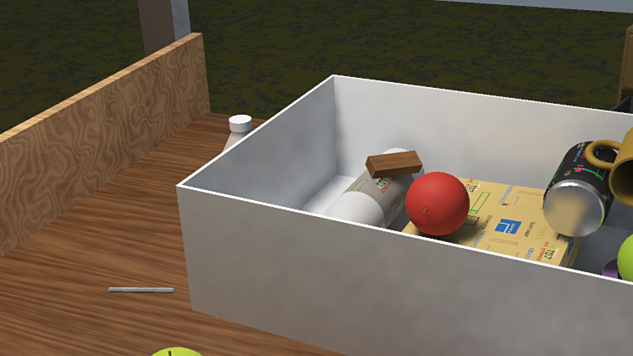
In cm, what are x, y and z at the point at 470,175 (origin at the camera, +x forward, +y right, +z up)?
(118.4, 22.6, 0.4)

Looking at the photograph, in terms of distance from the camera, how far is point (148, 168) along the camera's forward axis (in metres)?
1.350

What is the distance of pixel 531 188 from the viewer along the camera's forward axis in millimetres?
1101

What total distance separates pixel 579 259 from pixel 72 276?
2.170ft

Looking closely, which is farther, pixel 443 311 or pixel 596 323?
pixel 443 311

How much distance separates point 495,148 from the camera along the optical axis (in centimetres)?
114.7

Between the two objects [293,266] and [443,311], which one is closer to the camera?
[443,311]

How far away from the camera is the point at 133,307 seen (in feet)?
3.264

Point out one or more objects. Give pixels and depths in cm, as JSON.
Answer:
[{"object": "block", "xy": [393, 164], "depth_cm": 111.0}, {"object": "jar", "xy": [578, 193], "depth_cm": 93.2}]

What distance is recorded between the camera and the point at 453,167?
3.909 ft

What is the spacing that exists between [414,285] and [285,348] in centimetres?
18.7

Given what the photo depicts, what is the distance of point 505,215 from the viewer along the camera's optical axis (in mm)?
1037

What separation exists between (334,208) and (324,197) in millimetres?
178

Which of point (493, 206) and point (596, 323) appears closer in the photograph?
point (596, 323)

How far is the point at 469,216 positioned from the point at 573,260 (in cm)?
14.0

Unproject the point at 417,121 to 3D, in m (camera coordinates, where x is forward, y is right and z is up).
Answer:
(1.187, 0.149, 0.082)

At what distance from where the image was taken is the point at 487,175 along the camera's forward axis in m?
1.171

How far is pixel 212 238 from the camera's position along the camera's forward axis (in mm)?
918
